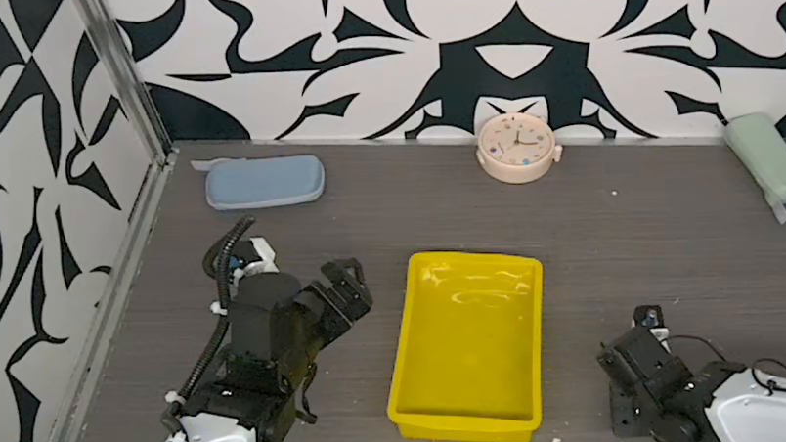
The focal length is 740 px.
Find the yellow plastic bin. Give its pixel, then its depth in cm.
(465, 357), 97.8 cm
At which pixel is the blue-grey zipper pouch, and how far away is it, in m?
(230, 183), 1.152 m
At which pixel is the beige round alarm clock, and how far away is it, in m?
(515, 149), 1.199 m
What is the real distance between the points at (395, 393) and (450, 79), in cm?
53.1
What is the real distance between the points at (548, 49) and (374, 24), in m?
0.269
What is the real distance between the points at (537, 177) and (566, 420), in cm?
41.3
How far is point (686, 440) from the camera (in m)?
0.667
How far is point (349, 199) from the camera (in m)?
1.179
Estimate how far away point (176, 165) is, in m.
1.223
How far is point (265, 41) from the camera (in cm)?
113.5
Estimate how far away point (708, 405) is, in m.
0.650
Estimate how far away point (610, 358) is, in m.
0.758
